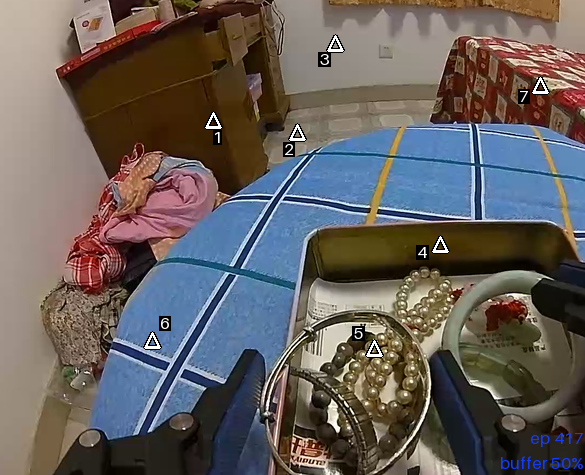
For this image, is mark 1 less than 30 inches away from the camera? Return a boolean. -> false
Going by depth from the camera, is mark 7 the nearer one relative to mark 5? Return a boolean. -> false
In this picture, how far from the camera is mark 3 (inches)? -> About 71.6 inches.
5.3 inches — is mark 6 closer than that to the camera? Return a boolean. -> false
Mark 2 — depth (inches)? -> About 72.7 inches.
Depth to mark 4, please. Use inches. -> About 6.9 inches from the camera.
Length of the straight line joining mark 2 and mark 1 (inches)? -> The distance is about 34.8 inches.
